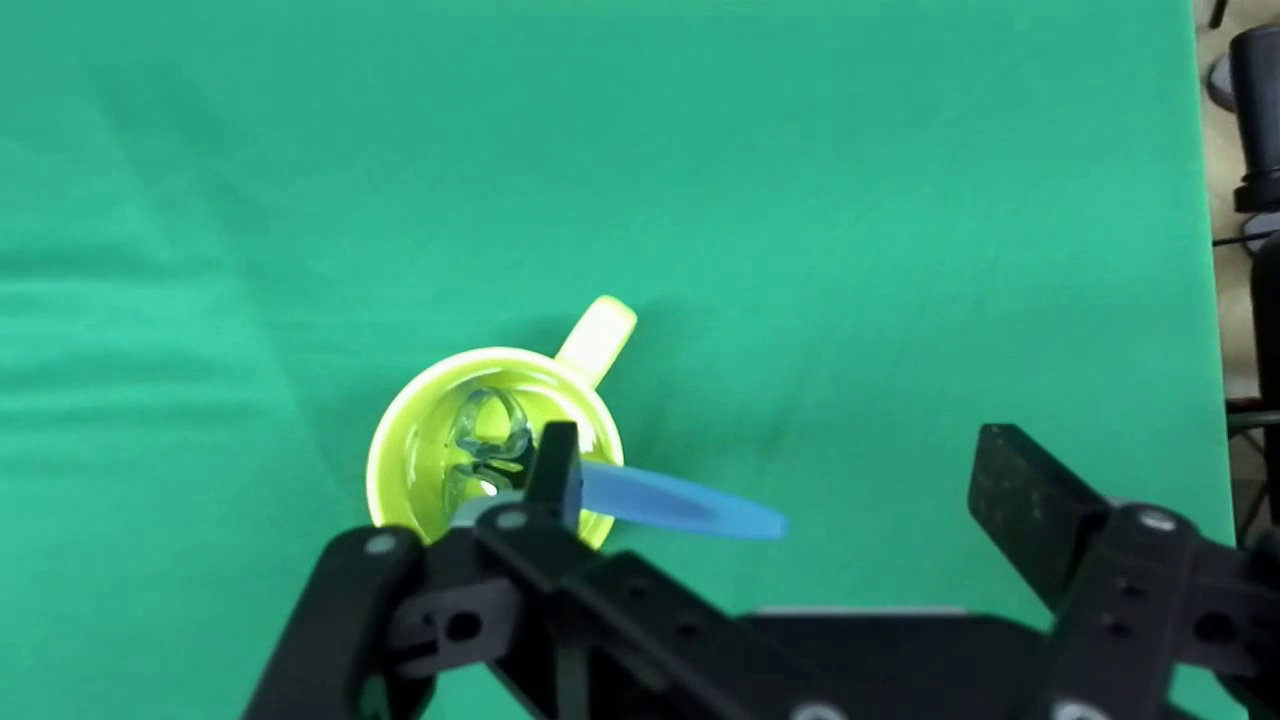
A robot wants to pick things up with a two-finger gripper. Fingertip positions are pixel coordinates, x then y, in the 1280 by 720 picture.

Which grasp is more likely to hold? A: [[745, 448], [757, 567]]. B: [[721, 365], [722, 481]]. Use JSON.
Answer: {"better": "A", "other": "finger_hits_object"}

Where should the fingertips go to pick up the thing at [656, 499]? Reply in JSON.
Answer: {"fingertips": [[673, 567], [685, 443]]}

